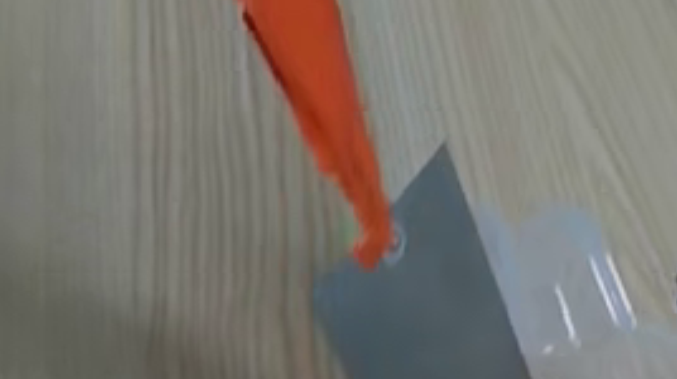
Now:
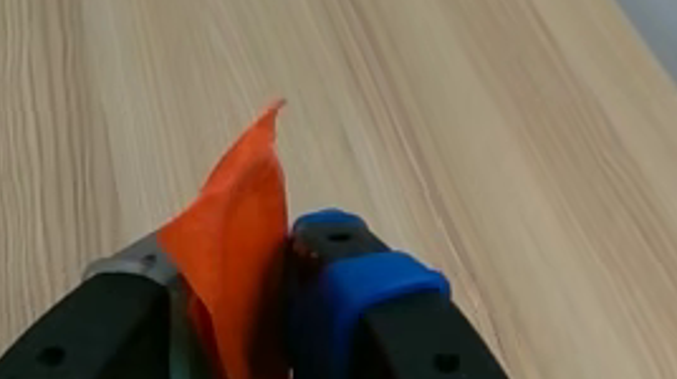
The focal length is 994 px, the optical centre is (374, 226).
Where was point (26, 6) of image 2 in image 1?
out of view
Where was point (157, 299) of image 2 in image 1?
on the gripper
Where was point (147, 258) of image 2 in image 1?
on the gripper
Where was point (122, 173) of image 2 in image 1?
out of view
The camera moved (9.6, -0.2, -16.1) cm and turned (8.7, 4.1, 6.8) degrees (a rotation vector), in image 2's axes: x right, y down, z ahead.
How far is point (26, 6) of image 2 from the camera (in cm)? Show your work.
In image 1: out of view, so can't triangulate
Estimated depth ≈ 61.5 cm
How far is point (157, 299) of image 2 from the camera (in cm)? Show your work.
In image 1: it moves with the camera, so can't triangulate
Estimated depth ≈ 10.2 cm
